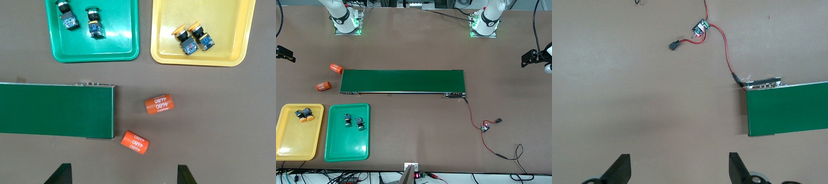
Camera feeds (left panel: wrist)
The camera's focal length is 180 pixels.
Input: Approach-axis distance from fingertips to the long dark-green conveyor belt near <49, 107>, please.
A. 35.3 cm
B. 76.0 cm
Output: A. 35.3 cm
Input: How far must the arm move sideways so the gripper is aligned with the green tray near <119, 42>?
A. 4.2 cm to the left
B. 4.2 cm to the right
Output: A. 4.2 cm to the left
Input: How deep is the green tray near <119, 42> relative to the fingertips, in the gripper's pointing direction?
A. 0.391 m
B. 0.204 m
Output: A. 0.391 m
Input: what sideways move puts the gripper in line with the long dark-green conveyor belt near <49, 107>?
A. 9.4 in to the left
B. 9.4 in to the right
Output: A. 9.4 in to the left
